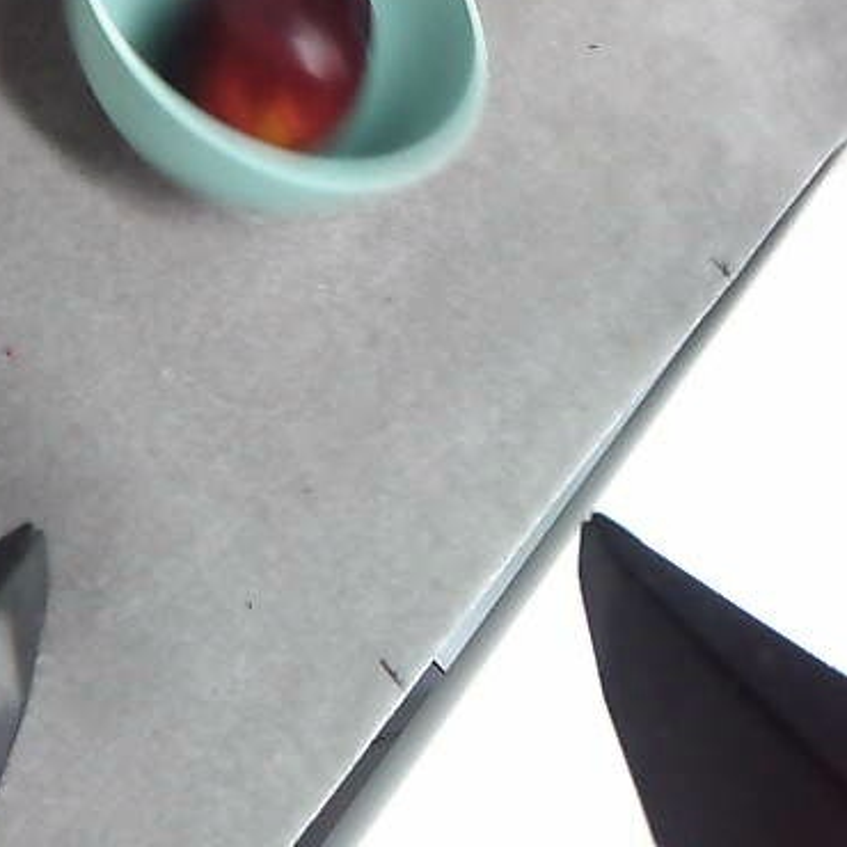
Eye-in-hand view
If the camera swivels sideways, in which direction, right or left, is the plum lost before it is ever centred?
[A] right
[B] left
[A] right
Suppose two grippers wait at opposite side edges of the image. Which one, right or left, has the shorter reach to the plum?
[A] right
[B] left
[B] left
